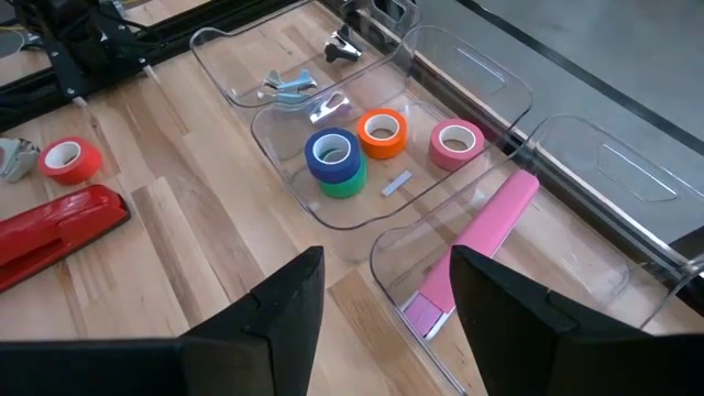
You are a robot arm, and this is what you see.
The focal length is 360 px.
Looking at the image, the green roll seen at (343, 190) is positioned relative to the pink stapler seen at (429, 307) in this vertical direction: up.
Vertical direction in the photo, the pink stapler to the blue roll seen at (333, 152): up.
